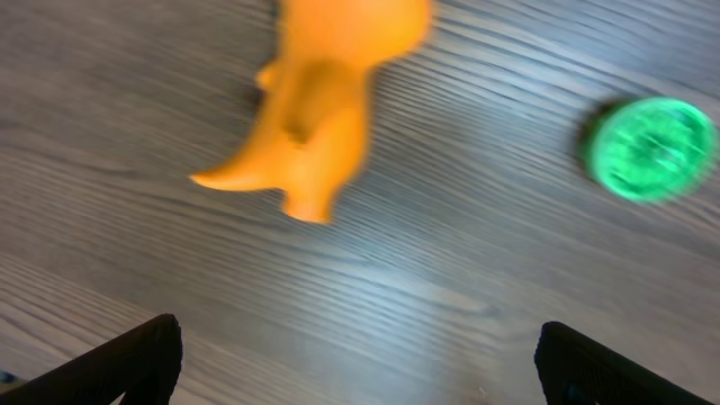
Query: Which half of the frame is the worse place to drop a tool that must not touch the green wheel, right or left?
Result: right
Query: Shifting the gripper to the camera's left: is that moving closer to the green wheel?
Result: no
